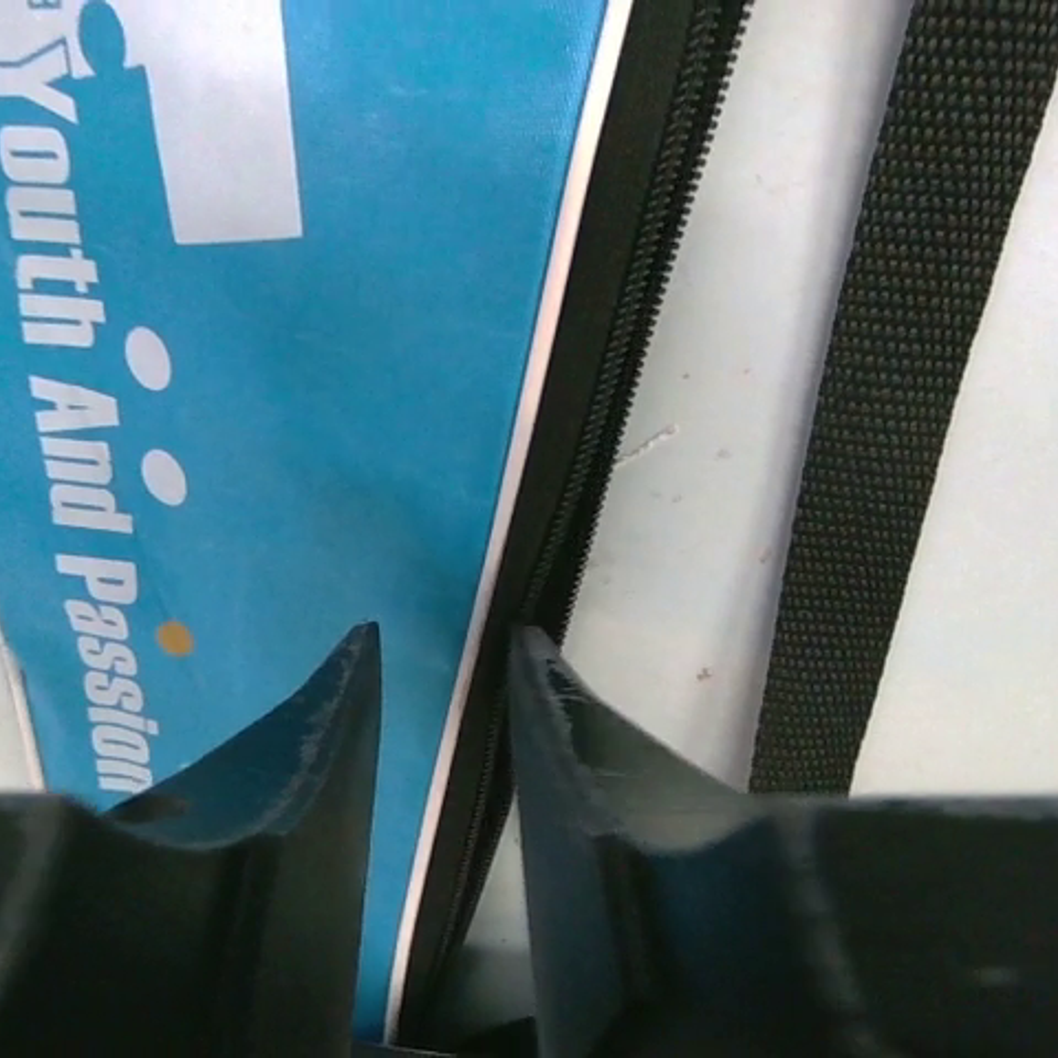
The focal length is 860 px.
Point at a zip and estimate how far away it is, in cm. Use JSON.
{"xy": [642, 274], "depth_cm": 12.5}
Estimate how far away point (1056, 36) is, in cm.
10.1
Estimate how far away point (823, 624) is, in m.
0.14
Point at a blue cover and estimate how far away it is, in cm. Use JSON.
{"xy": [225, 424], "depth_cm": 15.9}
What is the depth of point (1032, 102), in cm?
10.4
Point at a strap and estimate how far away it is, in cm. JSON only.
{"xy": [981, 60], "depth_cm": 10.4}
